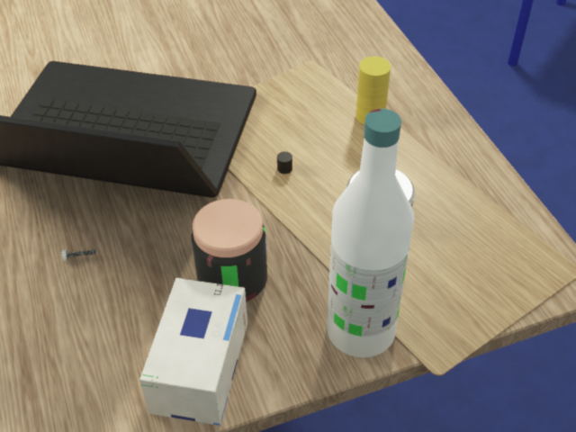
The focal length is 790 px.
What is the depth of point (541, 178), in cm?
197.7
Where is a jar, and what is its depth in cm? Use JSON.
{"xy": [230, 246], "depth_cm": 82.9}
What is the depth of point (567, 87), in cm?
222.2
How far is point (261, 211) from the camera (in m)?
0.997
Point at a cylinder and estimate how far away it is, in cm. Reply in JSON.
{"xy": [372, 85], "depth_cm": 105.2}
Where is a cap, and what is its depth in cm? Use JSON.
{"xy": [284, 162], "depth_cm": 102.3}
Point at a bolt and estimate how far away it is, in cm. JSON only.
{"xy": [76, 254], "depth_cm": 94.1}
